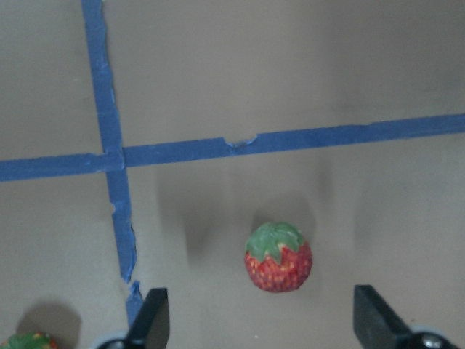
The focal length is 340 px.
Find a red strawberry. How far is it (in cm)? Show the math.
Pixel: (278, 259)
Endpoints: (278, 222), (278, 291)
Size in pixels = 291 - 222 = 69 px
Real size: about 3.1 cm
Distance = focal length * real size / size in pixels = 340 * 3.1 / 69 = 15.3 cm
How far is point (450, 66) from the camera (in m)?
0.171
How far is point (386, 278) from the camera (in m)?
0.186
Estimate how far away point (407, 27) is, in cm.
16.6
